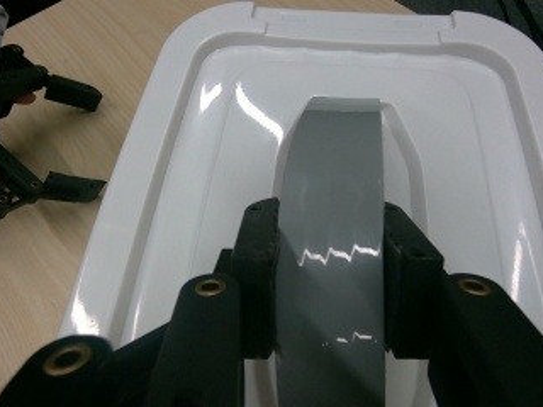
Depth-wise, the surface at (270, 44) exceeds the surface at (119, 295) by 7 cm.
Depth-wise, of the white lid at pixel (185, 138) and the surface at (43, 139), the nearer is the white lid at pixel (185, 138).
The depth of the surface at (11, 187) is 25 cm.
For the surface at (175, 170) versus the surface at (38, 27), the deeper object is the surface at (38, 27).
